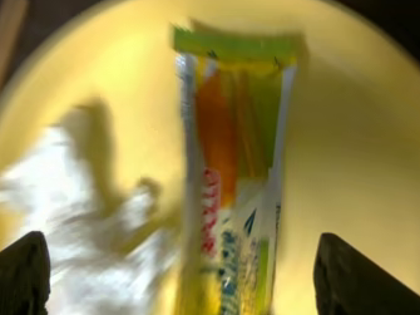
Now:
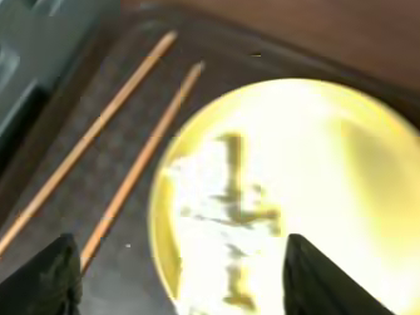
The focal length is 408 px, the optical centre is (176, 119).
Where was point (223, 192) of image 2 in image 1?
[85, 208]
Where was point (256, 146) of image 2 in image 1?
[132, 113]
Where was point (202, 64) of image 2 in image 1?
out of view
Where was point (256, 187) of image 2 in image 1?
[144, 183]
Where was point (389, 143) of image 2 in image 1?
[338, 64]
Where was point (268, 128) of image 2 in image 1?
[145, 80]
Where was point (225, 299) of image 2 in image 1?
out of view
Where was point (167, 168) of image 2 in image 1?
out of view
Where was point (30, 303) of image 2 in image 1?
on the gripper
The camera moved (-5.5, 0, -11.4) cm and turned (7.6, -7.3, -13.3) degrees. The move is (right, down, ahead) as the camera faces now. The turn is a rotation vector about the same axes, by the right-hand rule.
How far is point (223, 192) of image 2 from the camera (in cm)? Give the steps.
Match in image 1: (85, 208)
Lens distortion: small
Corrected for the turn = (85, 208) rotated by (-7.6, 7.3, 13.3) degrees = (111, 245)
Parallax in x = 111 - 223 = -112 px
Pixels from centre = 111 - 176 = -65 px
Depth = (focal length * move right - pixels from centre * move ahead) / parallax = (408 * (-5.5) - (-65) * (-11.4)) / (-112) = (-2244 - 741) / (-112) = -2985 / (-112) = 26.7 cm
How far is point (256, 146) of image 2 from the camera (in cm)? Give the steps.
Match in image 1: (132, 113)
Lens distortion: small
Corrected for the turn = (132, 113) rotated by (-7.6, 7.3, 13.3) degrees = (180, 163)
Parallax in x = 180 - 256 = -76 px
Pixels from centre = 180 - 176 = 4 px
Depth = (focal length * move right - pixels from centre * move ahead) / parallax = (408 * (-5.5) - 4 * (-11.4)) / (-76) = (-2244 - (-45.6)) / (-76) = -2198.4 / (-76) = 28.9 cm
